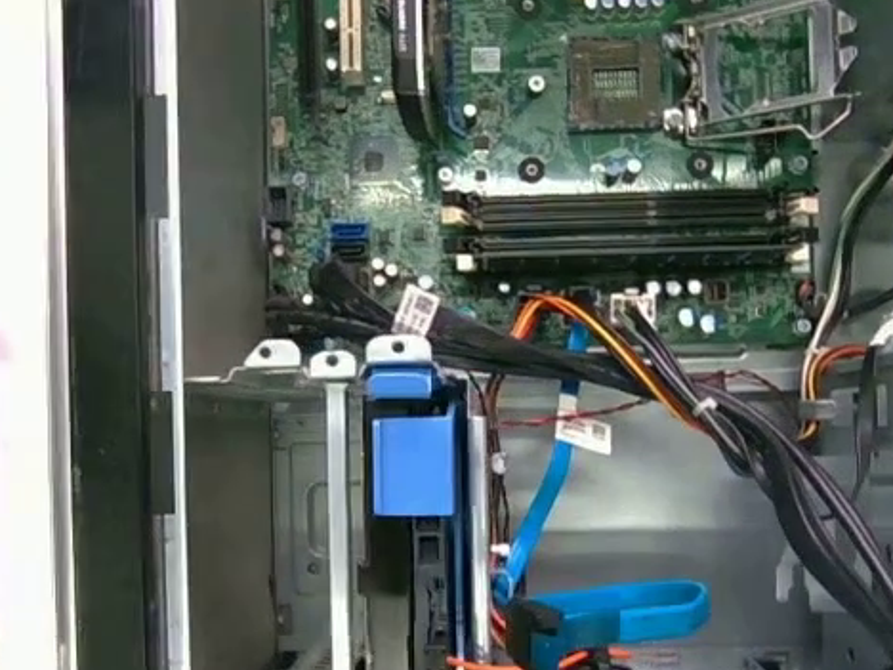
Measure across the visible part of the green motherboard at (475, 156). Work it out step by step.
True size ≈ 24.4 cm
Edges: (269, 156), (813, 156)
Size in pixels = 813 - 269 = 544 px
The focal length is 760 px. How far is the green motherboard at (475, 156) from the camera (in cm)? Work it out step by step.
Depth = focal length × true size / size in pixels = 760 × 24.4 / 544 = 34.1 cm
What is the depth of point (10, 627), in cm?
37.3
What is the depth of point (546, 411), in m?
0.356
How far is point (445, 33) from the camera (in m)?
0.314
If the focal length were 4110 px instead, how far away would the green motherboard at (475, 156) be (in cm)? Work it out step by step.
Depth = focal length × true size / size in pixels = 4110 × 24.4 / 544 = 184.3 cm
